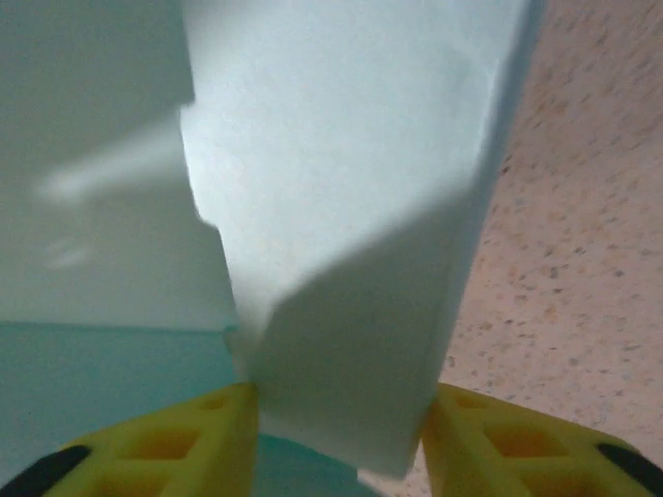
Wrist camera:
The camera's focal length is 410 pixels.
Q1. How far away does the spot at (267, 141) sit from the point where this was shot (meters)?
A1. Around 0.081m.

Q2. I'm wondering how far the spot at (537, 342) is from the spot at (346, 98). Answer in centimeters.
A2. About 13.2cm.

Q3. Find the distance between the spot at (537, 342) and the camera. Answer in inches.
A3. 6.3in or so.

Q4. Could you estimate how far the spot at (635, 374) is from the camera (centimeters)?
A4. Depth: 16.9cm.

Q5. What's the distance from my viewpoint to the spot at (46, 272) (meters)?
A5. Around 0.145m.

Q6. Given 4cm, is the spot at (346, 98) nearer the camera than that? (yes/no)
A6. No.

